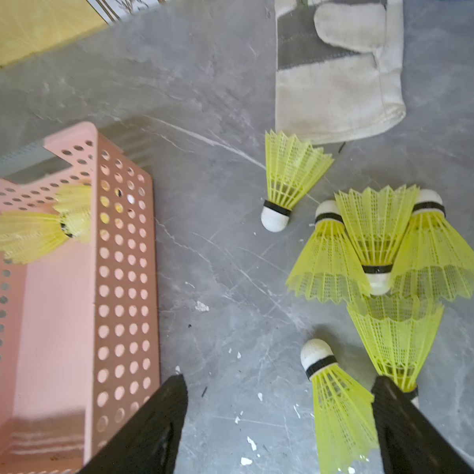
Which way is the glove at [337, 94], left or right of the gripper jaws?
Right.

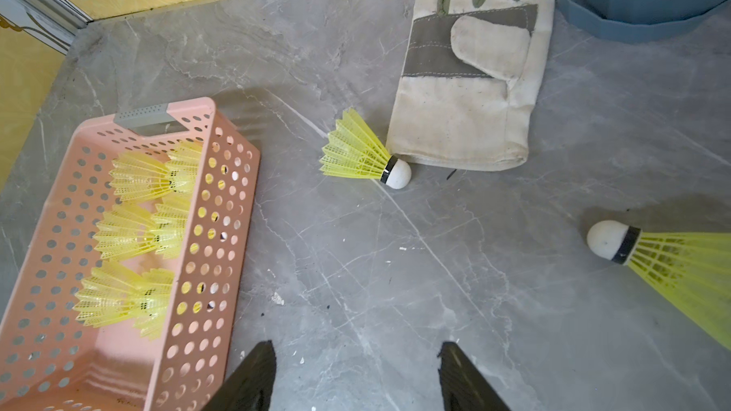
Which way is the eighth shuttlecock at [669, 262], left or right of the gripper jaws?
Right.

